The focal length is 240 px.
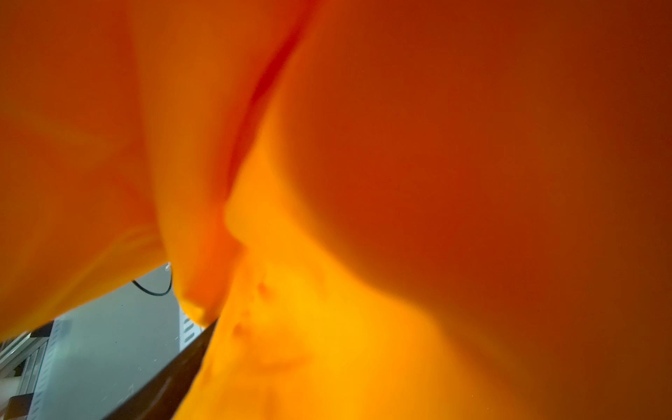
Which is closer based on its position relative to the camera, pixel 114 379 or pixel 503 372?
pixel 503 372

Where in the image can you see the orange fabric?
(363, 181)

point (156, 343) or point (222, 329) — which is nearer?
point (222, 329)

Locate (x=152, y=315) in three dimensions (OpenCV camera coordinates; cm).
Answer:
(-27.8, 16.6, 35.5)

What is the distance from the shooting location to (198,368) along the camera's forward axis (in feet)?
0.20

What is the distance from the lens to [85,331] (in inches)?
16.72

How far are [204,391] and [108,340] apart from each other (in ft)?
1.63

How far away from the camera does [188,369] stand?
6.2cm

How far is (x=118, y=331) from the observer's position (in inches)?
14.98

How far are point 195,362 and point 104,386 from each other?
0.47m

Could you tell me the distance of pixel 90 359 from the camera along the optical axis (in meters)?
0.39

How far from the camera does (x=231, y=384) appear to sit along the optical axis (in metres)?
0.07

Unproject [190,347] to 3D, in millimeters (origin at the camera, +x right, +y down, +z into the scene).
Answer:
(-41, 39, 67)

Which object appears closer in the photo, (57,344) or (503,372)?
(503,372)

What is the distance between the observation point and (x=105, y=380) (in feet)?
1.15

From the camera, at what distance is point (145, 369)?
321mm

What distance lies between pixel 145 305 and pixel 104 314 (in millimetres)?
125
